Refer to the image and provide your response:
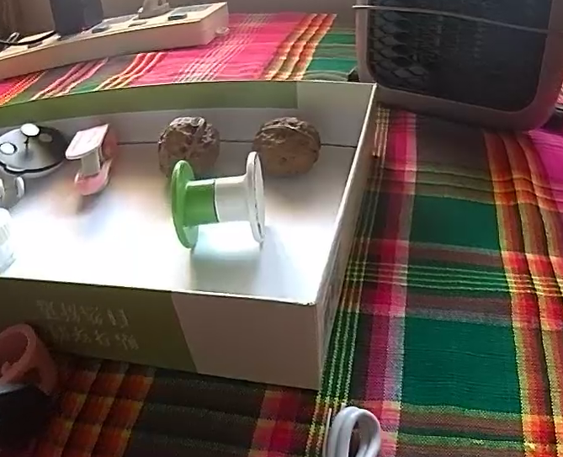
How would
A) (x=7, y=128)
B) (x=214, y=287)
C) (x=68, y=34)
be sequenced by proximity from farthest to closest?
(x=68, y=34)
(x=7, y=128)
(x=214, y=287)

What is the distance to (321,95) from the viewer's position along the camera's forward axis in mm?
237

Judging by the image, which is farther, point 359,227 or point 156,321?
point 359,227

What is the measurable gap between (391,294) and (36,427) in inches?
4.79

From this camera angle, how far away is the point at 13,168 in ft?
0.80

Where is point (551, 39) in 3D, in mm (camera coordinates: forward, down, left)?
(221, -102, -126)

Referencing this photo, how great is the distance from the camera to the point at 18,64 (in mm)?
475

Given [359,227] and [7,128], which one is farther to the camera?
[7,128]

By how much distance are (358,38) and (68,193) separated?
0.17 meters

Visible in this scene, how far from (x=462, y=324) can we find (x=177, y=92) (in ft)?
0.58

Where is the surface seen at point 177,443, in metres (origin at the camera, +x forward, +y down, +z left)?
(0.132, 0.058, 0.030)

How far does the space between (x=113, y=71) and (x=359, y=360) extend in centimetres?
35.7

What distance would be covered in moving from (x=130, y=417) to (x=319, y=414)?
56 millimetres

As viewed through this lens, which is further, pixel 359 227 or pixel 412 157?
pixel 412 157

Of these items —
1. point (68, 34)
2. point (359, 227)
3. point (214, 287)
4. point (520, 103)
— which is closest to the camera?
point (214, 287)

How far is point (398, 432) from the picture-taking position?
0.421ft

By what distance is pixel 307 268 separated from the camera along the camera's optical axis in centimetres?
18.2

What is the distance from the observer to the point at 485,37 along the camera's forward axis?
23.6cm

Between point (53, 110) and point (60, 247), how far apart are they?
10.6 cm

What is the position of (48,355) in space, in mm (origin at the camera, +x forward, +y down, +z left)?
(145, 35, 73)

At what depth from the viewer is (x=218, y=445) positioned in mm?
131

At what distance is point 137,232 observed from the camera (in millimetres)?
210

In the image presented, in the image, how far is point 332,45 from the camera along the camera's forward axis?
1.352 ft
